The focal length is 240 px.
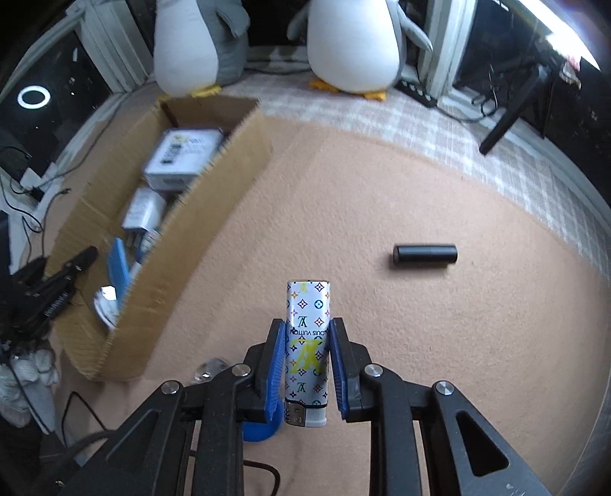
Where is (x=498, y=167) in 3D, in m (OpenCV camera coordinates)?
(0.238, -0.121, 0.202)

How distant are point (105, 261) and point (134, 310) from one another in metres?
0.14

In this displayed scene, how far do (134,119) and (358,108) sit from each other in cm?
41.8

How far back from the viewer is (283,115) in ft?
0.80

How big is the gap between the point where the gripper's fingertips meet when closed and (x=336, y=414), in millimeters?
75

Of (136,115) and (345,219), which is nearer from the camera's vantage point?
(345,219)

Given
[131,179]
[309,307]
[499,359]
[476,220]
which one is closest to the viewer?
[309,307]

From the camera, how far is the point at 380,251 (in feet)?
0.59

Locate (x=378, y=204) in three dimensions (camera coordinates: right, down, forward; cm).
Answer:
(6.1, -5.2, 19.2)

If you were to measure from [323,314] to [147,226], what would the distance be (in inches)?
7.14

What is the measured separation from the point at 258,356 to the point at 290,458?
118 mm

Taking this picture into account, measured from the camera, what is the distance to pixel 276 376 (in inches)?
3.23

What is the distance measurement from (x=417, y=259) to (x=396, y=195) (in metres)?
0.07

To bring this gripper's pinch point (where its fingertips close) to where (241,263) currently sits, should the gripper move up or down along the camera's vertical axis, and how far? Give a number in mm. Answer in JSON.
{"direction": "up", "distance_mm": 37}

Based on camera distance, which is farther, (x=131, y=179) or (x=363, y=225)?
(x=131, y=179)

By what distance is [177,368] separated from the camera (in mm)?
161

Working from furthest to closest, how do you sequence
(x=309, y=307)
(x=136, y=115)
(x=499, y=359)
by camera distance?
(x=136, y=115) > (x=499, y=359) > (x=309, y=307)

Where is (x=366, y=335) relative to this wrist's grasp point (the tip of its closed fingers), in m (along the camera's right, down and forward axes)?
(0.041, 0.014, 0.031)

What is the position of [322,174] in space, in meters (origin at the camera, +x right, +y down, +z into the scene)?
(0.014, -0.083, 0.206)

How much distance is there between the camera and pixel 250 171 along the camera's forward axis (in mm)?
192

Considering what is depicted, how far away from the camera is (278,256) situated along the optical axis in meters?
0.18

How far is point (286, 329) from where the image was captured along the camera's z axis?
0.11 m

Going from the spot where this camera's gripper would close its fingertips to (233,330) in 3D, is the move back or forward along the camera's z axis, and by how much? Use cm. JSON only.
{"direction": "forward", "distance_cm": 3.9}

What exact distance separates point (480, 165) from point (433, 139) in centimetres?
6.6

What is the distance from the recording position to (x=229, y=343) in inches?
6.51

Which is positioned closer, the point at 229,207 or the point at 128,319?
the point at 128,319

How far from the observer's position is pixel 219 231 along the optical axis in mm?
196
